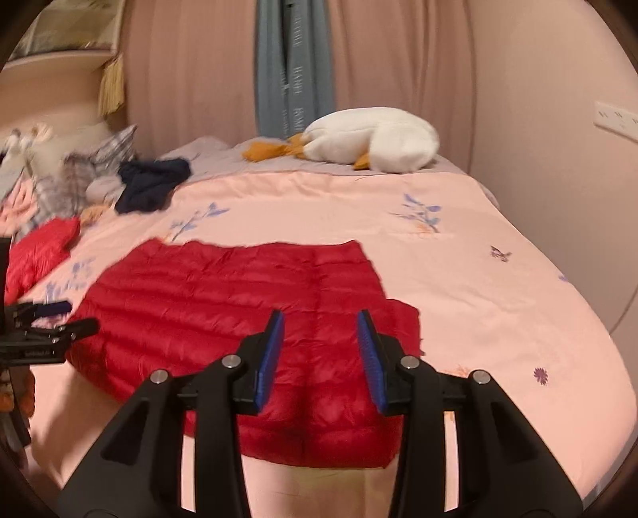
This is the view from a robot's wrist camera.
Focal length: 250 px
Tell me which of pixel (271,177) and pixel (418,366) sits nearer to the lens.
pixel (418,366)
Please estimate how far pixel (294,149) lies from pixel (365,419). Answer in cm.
91.3
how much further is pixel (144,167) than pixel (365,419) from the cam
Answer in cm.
53.7
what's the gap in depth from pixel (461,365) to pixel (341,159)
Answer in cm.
58.7
